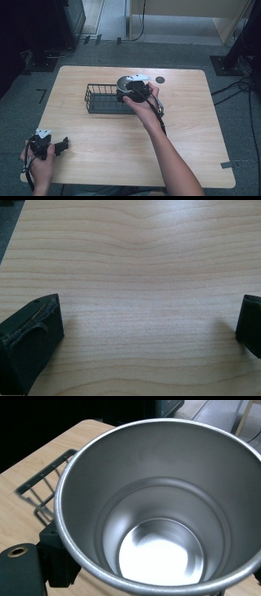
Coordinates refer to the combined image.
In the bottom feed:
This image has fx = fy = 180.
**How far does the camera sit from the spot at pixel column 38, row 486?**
Approx. 36.3 cm.

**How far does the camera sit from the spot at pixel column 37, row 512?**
Approx. 24.6 cm.

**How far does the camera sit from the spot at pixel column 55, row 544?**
Approx. 6.7 cm.

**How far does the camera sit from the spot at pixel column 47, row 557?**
Approx. 6.8 cm.

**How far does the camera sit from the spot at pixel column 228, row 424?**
Approx. 143.1 cm.

